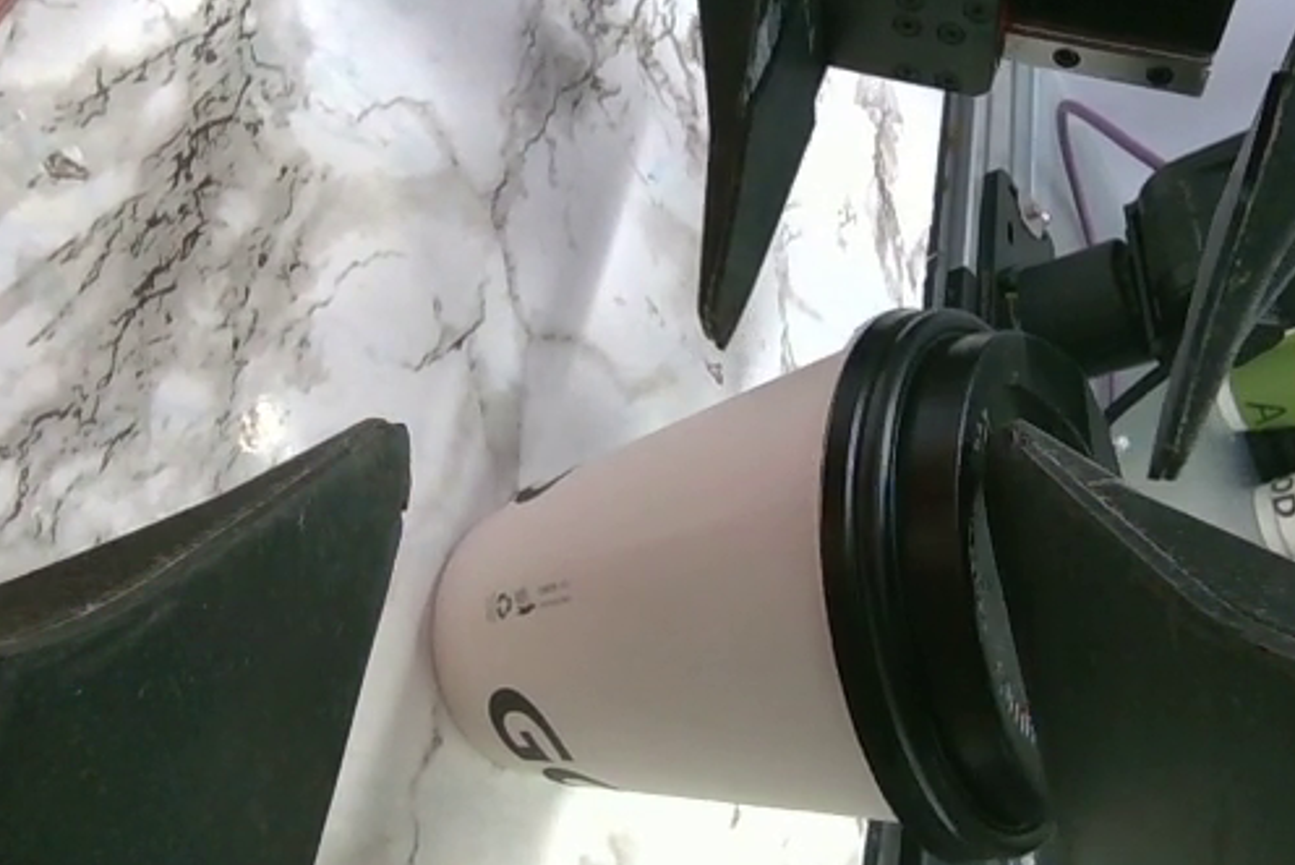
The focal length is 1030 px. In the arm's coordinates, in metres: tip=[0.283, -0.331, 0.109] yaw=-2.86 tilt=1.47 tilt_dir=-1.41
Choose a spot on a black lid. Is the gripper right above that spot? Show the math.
Black lid: pixel (917, 607)
Spot straight below the gripper: (341, 575)
Error right in the picture ≈ 0.021 m
Error up in the picture ≈ -0.023 m
Picture right, in the arm's axes = (cos(yaw), sin(yaw)) = (cos(-2.86), sin(-2.86)) = (-0.961, -0.278)
Picture up, in the arm's axes = (-sin(yaw), cos(yaw)) = (0.278, -0.961)
Move = error right · picture right + error up · picture up = 0.021 · (-0.961, -0.278) + (-0.023) · (0.278, -0.961) = (-0.027, 0.016) m
New position = tip + move = (0.283, -0.331) + (-0.027, 0.016) = (0.256, -0.315) m
Length of the move = √((-0.027)² + 0.016²) = 0.031 m
Lined up (within 0.02 m)? 0.031 ≥ 0.02, so no
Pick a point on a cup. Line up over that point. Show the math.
Cup: pixel (748, 610)
Spot straight below the gripper: (341, 575)
Error right in the picture ≈ 0.016 m
Error up in the picture ≈ -0.019 m
Picture right, in the arm's axes = (cos(yaw), sin(yaw)) = (cos(-2.86), sin(-2.86)) = (-0.961, -0.278)
Picture up, in the arm's axes = (-sin(yaw), cos(yaw)) = (0.278, -0.961)
Move = error right · picture right + error up · picture up = 0.016 · (-0.961, -0.278) + (-0.019) · (0.278, -0.961) = (-0.021, 0.014) m
New position = tip + move = (0.283, -0.331) + (-0.021, 0.014) = (0.262, -0.317) m
Length of the move = √((-0.021)² + 0.014²) = 0.025 m
Lined up already (within 0.02 m)? 0.025 ≥ 0.02, so no
